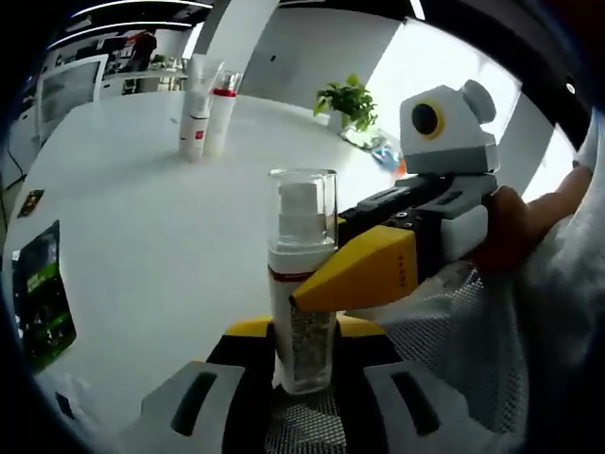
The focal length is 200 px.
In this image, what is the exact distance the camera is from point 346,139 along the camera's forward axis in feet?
3.219

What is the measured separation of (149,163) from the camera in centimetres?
24.6

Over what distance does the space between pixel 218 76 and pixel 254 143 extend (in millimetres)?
220

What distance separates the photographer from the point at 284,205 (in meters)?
0.071

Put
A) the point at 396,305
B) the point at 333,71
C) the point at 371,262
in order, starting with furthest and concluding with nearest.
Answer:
1. the point at 333,71
2. the point at 396,305
3. the point at 371,262

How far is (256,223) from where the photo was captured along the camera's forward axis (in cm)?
25.2

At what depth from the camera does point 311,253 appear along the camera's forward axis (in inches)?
2.80

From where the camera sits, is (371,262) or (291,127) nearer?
(371,262)

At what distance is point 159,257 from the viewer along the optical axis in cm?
15.7

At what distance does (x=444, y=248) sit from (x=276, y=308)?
0.242 ft

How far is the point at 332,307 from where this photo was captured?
66mm

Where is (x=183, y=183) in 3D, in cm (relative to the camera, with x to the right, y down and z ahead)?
(-17.9, -6.4, 24.9)

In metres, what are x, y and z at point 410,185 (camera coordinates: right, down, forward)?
(0.074, -0.029, 0.128)

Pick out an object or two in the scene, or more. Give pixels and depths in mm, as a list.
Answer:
- white worktop [142,218]: 175 mm
- potted plant [350,104]: 944 mm
- pump bottle [308,342]: 78 mm
- white tube [197,109]: 237 mm
- slim red-capped bottle [220,118]: 292 mm

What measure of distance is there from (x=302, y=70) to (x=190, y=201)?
2969mm

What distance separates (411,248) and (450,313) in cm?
16.7

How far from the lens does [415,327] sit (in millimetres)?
171

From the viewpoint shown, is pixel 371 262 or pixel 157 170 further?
pixel 157 170
